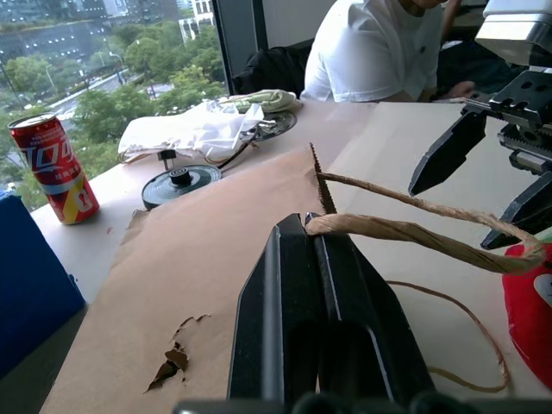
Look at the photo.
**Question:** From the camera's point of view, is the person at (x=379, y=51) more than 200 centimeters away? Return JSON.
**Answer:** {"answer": false}

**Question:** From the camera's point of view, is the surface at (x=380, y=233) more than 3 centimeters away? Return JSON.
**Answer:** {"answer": true}

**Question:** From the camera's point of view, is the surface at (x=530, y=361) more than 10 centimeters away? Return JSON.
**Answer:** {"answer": true}

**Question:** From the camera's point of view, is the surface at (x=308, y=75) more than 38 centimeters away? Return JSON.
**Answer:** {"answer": true}

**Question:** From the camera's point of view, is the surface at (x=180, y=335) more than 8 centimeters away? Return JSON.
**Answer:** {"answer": true}

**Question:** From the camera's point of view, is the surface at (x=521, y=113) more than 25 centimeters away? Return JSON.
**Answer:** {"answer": false}

